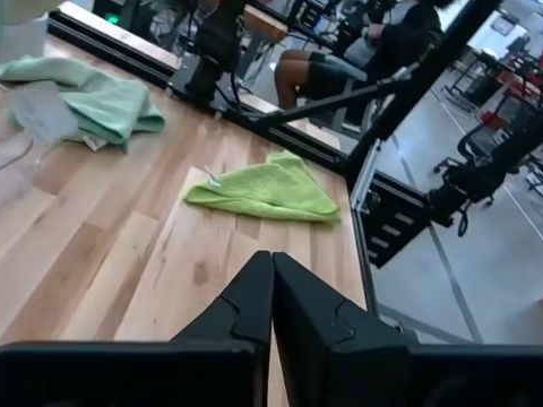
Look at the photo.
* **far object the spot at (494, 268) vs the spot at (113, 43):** The spot at (494, 268)
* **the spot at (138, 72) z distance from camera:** 71 centimeters
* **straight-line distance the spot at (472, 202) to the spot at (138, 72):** 77 centimeters
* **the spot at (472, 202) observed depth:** 85 centimeters
